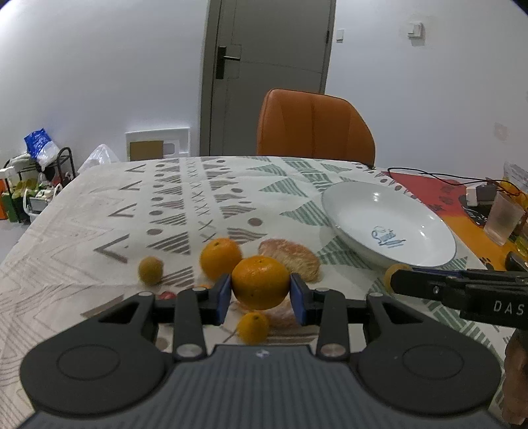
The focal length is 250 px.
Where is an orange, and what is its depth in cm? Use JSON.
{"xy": [259, 280], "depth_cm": 13.3}
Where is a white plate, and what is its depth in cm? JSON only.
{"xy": [385, 225], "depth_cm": 34.0}
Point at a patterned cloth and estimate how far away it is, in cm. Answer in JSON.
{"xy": [74, 264], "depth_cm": 20.7}
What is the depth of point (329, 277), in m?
0.245
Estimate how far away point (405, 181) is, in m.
0.569
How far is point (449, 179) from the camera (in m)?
0.684
